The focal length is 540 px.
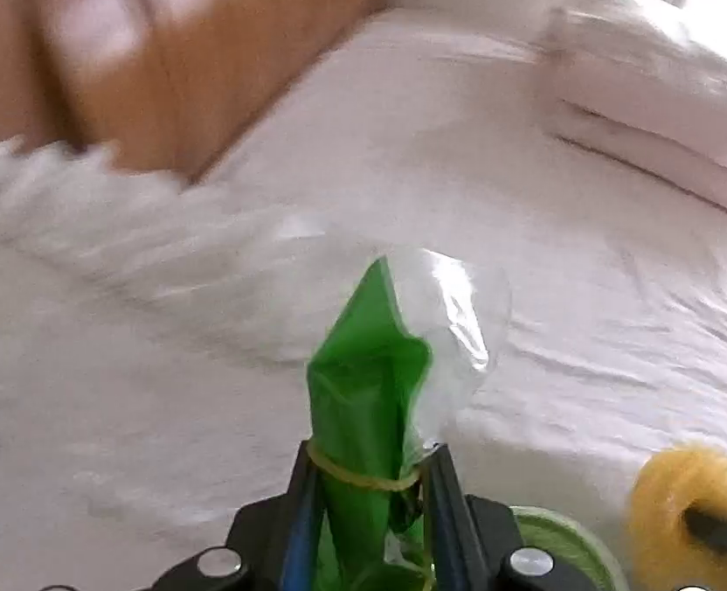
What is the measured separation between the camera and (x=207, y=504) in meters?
0.24

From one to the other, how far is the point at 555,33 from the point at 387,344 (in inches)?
55.35

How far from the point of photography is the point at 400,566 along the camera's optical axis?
0.10 metres

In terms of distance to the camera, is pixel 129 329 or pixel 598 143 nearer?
pixel 129 329

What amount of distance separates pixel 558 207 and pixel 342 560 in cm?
99.1

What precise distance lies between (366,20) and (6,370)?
1.50 meters

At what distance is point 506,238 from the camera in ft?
2.95

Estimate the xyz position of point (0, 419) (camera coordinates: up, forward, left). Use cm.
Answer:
(-6.5, 24.6, 20.4)

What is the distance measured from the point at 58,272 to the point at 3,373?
0.08 m

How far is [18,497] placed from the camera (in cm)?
22.0

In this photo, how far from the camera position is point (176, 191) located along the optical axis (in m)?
0.36

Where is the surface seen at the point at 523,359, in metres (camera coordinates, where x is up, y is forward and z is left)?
(-0.088, 0.729, -0.225)

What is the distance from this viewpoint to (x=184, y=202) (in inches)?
13.99

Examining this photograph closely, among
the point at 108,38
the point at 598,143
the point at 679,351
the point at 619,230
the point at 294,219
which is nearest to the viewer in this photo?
the point at 294,219

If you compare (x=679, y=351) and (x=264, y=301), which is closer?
(x=264, y=301)

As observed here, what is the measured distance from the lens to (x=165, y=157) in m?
0.75

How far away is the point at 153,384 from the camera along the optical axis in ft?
0.90

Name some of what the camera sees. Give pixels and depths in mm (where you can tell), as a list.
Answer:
- bin (556,541)
- yellow net (688,498)
- lace-covered table (49,395)
- green plastic bag (359,414): 99 mm
